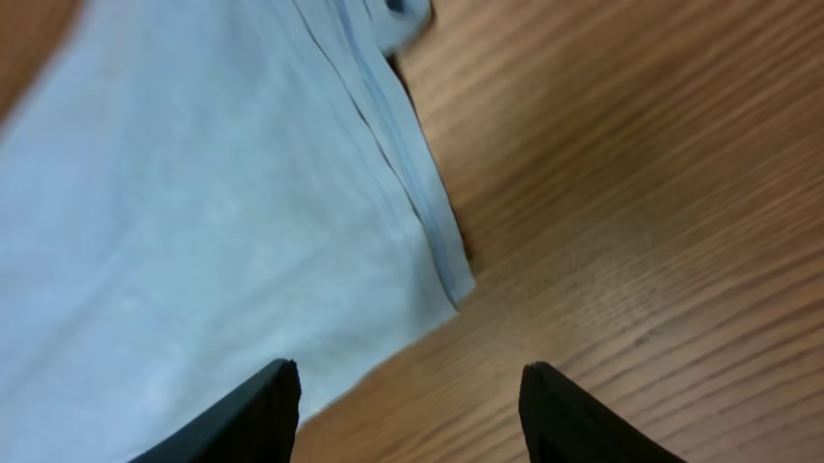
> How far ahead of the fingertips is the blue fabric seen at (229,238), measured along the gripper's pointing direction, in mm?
roughly 127 mm
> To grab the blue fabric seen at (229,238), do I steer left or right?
left
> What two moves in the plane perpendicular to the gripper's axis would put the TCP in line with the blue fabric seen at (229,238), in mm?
left by 96 mm; down by 25 mm
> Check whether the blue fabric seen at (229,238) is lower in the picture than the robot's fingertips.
no
